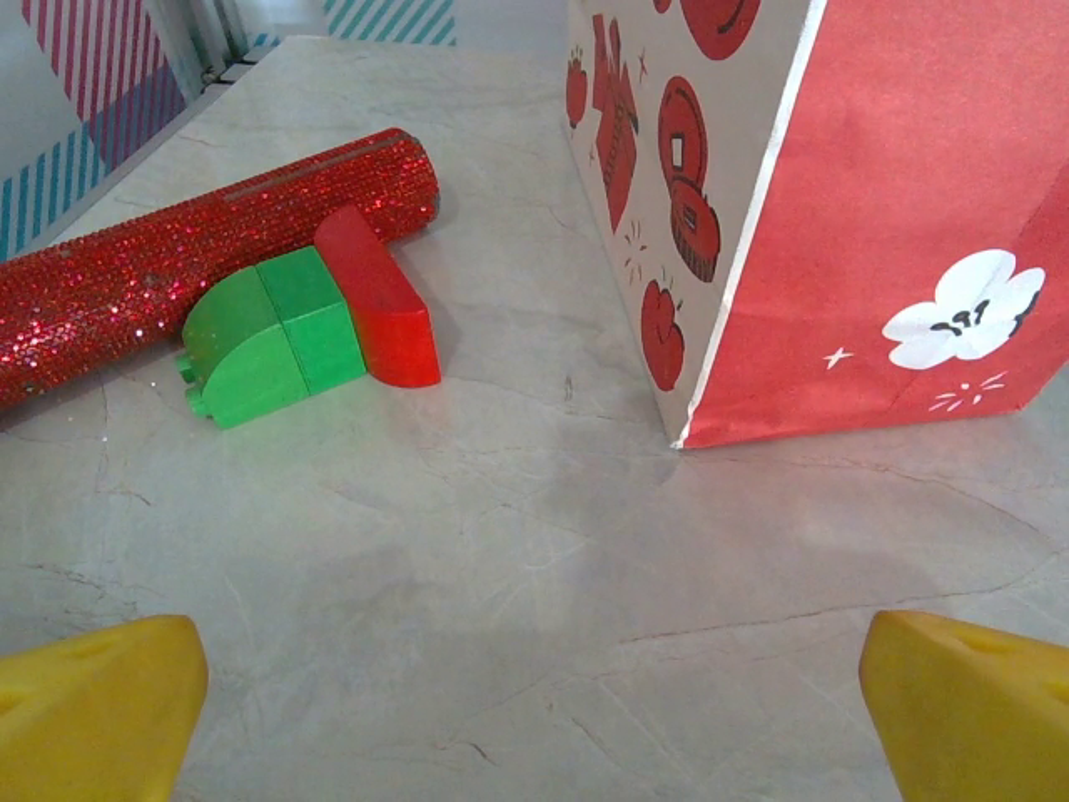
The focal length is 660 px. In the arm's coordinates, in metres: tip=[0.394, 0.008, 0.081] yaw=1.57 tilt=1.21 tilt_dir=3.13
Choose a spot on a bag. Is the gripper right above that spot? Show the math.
Bag: pixel (835, 218)
Going straight down, the gripper lands at: (527, 772)
Gap right in the picture ≈ 0.062 m
Gap up in the picture ≈ 0.076 m
Picture right, in the arm's axes = (cos(yaw), sin(yaw)) = (cos(1.57), sin(1.57)) = (0.001, 1.000)
Picture up, in the arm's axes = (-sin(yaw), cos(yaw)) = (-1.000, 0.001)
Move = gap right × picture right + gap up × picture up = 0.062 × (0.001, 1.000) + 0.076 × (-1.000, 0.001) = (-0.076, 0.062) m
Goal = tip + move = (0.394, 0.008) + (-0.076, 0.062) = (0.318, 0.070) m
Length of the move = √((-0.076)² + 0.062²) = 0.098 m
Lined up (within 0.02 m)? 0.098 ≥ 0.02, so no
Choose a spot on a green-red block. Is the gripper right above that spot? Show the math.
Green-red block: pixel (309, 326)
Going straight down, the gripper lands at: (527, 772)
Gap right in the picture ≈ -0.062 m
Gap up in the picture ≈ 0.110 m
Picture right, in the arm's axes = (cos(yaw), sin(yaw)) = (cos(1.57), sin(1.57)) = (0.001, 1.000)
Picture up, in the arm's axes = (-sin(yaw), cos(yaw)) = (-1.000, 0.001)
Move = gap right × picture right + gap up × picture up = -0.062 × (0.001, 1.000) + 0.110 × (-1.000, 0.001) = (-0.110, -0.062) m
Goal = tip + move = (0.394, 0.008) + (-0.110, -0.062) = (0.284, -0.054) m
Length of the move = √((-0.110)² + (-0.062)²) = 0.126 m
Lined up (within 0.02 m)? 0.126 ≥ 0.02, so no
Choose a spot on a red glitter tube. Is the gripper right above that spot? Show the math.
Red glitter tube: pixel (184, 251)
Going straight down, the gripper lands at: (527, 772)
Gap right in the picture ≈ -0.106 m
Gap up in the picture ≈ 0.138 m
Picture right, in the arm's axes = (cos(yaw), sin(yaw)) = (cos(1.57), sin(1.57)) = (0.001, 1.000)
Picture up, in the arm's axes = (-sin(yaw), cos(yaw)) = (-1.000, 0.001)
Move = gap right × picture right + gap up × picture up = -0.106 × (0.001, 1.000) + 0.138 × (-1.000, 0.001) = (-0.138, -0.106) m
Goal = tip + move = (0.394, 0.008) + (-0.138, -0.106) = (0.256, -0.098) m
Length of the move = √((-0.138)² + (-0.106)²) = 0.174 m
Lined up (within 0.02 m)? 0.174 ≥ 0.02, so no
